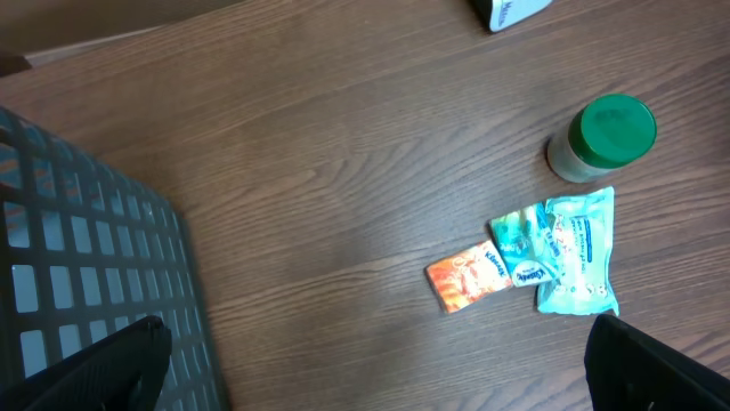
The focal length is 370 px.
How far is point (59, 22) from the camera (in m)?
0.490
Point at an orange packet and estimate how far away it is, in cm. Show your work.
Location: (470, 274)
Edge pixels: (436, 291), (503, 261)
Apparent span = sqrt((503 - 436)^2 + (291 - 261)^2) = 73 px
Actual span: about 7.3 cm
Depth = focal length * actual span / apparent span = 370 * 7.3 / 73 = 37.0 cm
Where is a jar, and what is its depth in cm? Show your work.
Location: (607, 137)
Edge pixels: (583, 109), (617, 168)
Apparent span = sqrt((617 - 583)^2 + (168 - 109)^2) = 68 px
Actual span: about 6.2 cm
Depth = focal length * actual span / apparent span = 370 * 6.2 / 68 = 33.7 cm
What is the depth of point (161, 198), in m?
0.395
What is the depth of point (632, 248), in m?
0.392
